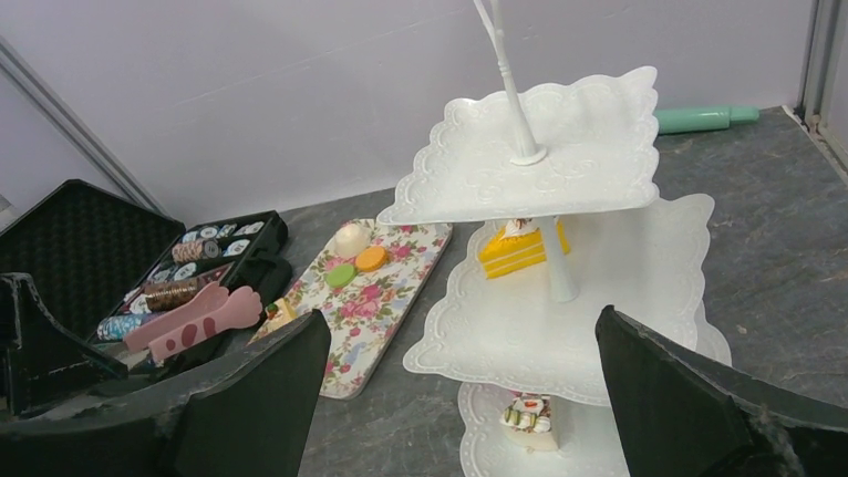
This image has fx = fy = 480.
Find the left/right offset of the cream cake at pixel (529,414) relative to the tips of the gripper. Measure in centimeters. right by 5.5 centimeters
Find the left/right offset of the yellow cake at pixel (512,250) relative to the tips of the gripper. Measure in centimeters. right by 3.9 centimeters
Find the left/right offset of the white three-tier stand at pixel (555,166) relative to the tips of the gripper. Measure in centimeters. right by 5.2 centimeters
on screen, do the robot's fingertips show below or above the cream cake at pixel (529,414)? above
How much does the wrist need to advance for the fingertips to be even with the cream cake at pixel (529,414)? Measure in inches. 3.0 inches
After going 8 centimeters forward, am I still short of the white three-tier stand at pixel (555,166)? yes
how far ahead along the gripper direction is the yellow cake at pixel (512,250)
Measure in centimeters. 17.8 centimeters
